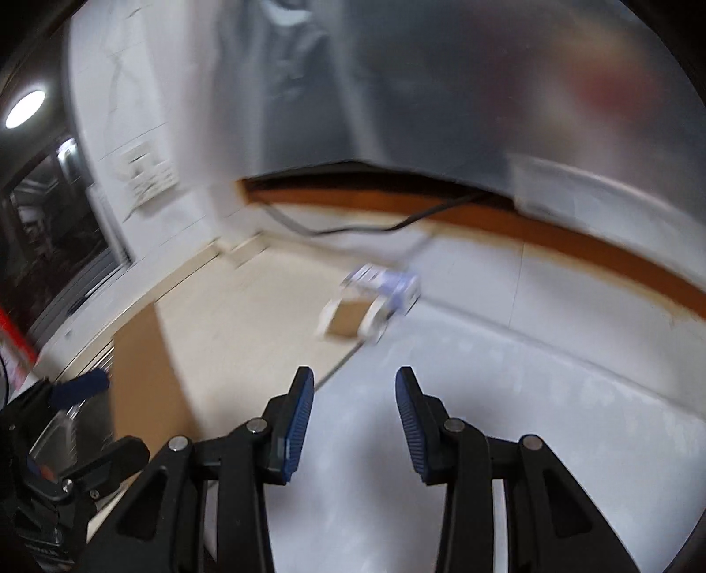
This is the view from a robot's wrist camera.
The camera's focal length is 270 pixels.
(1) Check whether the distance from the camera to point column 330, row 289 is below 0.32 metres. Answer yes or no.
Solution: No
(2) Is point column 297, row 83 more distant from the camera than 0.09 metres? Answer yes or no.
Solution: Yes
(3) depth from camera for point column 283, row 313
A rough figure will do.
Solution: 0.41 metres
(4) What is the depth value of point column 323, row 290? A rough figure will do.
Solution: 0.43 metres
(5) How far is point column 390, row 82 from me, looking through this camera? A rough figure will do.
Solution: 0.17 metres
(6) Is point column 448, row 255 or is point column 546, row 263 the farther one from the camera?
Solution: Point column 448, row 255
